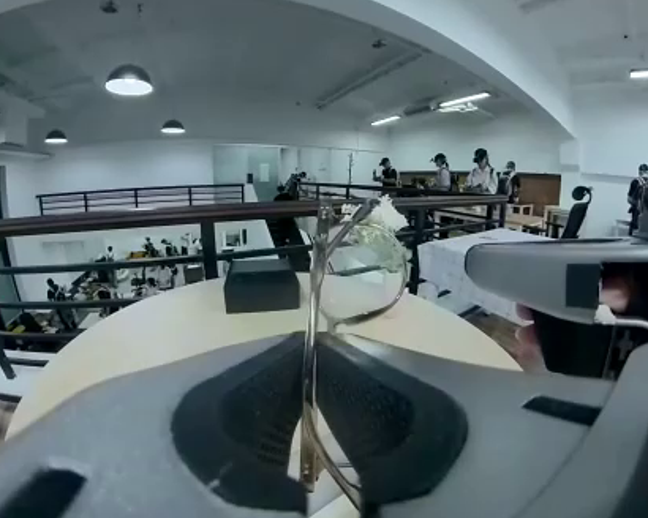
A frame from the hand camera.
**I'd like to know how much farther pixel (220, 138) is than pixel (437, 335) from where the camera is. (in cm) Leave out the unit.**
388

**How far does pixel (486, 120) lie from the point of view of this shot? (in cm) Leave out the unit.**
404

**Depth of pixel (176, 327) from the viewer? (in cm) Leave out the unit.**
51

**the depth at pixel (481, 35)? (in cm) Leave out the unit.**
114

